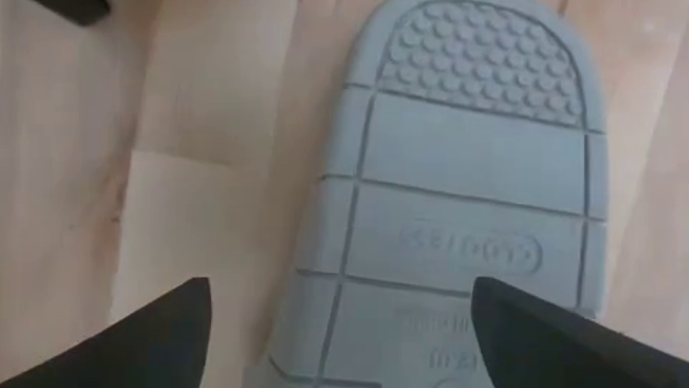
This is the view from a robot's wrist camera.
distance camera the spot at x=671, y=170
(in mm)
It's about 188 mm away.

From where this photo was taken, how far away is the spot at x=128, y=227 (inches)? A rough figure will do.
That's 6 in.

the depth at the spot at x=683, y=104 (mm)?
Somewhere near 186 mm.

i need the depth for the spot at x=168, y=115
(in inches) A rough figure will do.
It's roughly 6 in from the lens.

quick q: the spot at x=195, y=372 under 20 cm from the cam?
Yes.

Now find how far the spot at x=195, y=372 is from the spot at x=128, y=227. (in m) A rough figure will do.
About 0.08 m.

